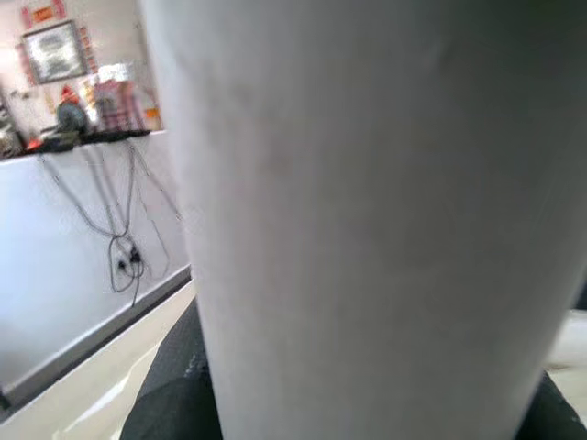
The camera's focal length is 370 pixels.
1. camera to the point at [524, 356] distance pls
approximately 0.056 m
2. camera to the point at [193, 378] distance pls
approximately 0.065 m
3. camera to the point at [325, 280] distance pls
approximately 0.050 m
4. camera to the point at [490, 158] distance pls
approximately 0.042 m
